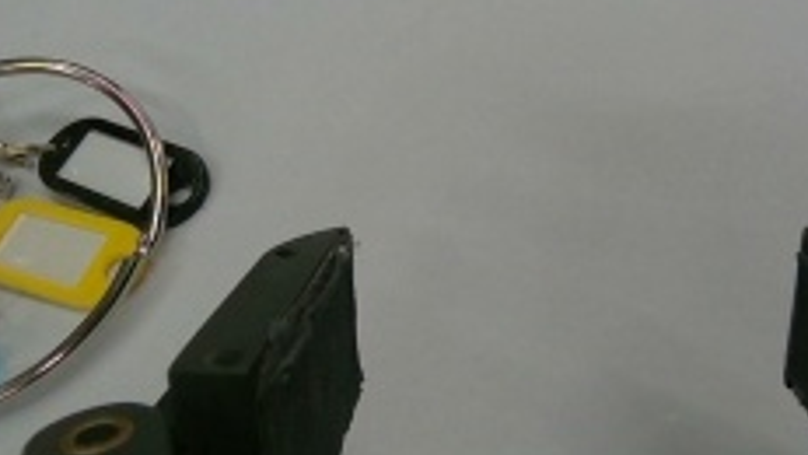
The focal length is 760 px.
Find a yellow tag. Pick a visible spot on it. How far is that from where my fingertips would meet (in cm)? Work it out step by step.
Where the fingertips would meet: at (569, 281), depth: about 11.2 cm
Yellow tag: at (43, 250), depth: about 17.5 cm
Forward = object depth - fingertip depth = 17.5 - 11.2 = 6.3 cm
Right of the fingertips: about -11.7 cm
Down from the fingertips: about -0.3 cm
Straight-line distance = sqrt(forward^2 + right^2 + down^2) = sqrt(6.3^2 + (-11.7)^2 + (-0.3)^2) = 13.3 cm
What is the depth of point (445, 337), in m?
0.151
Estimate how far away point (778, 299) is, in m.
0.145
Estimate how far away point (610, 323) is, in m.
0.148
